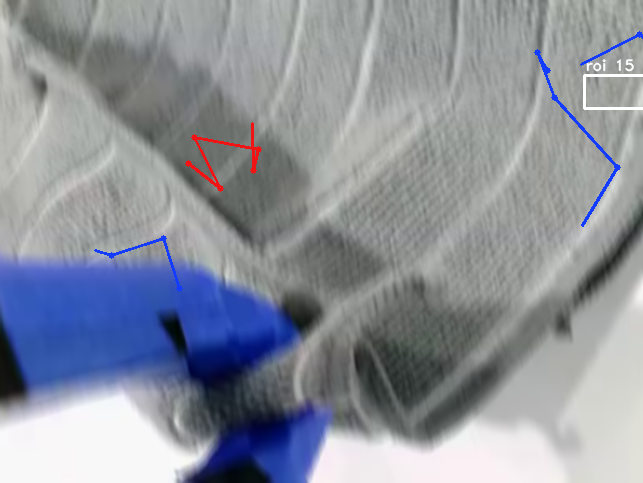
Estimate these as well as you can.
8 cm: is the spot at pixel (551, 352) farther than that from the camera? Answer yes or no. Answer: Yes
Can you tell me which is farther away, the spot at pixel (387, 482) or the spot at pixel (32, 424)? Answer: The spot at pixel (32, 424)
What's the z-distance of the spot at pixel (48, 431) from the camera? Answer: 35.1 cm
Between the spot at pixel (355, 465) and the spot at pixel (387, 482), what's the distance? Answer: 1.3 cm
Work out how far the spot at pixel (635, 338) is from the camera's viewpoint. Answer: 17.0 cm
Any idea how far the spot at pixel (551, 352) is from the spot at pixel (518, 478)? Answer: 3.9 cm
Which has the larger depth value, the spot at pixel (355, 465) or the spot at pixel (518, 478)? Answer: The spot at pixel (355, 465)
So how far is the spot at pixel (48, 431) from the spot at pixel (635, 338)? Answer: 27.3 cm
